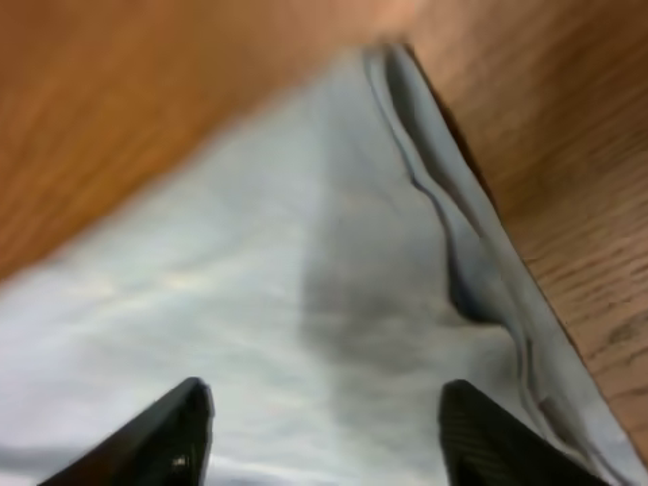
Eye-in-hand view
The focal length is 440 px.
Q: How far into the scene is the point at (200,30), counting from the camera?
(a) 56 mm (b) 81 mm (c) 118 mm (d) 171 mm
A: c
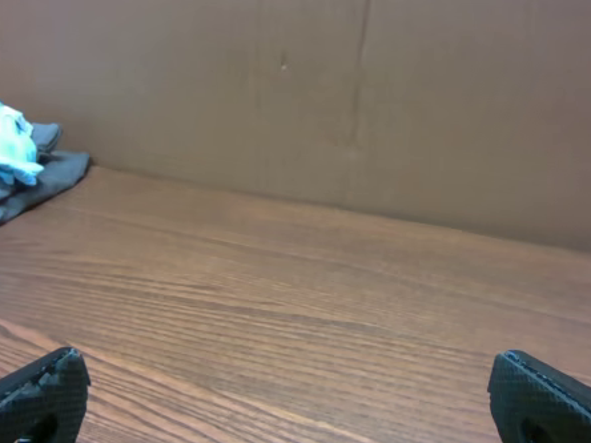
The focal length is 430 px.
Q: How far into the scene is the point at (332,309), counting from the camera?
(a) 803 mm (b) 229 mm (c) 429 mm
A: c
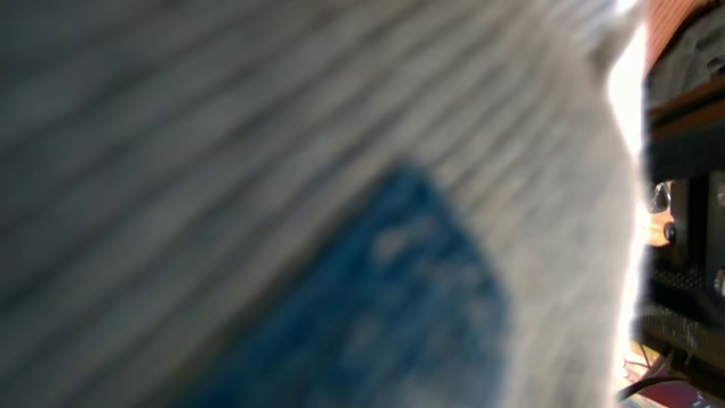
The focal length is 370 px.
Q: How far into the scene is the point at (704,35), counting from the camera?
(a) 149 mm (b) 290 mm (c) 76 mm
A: b
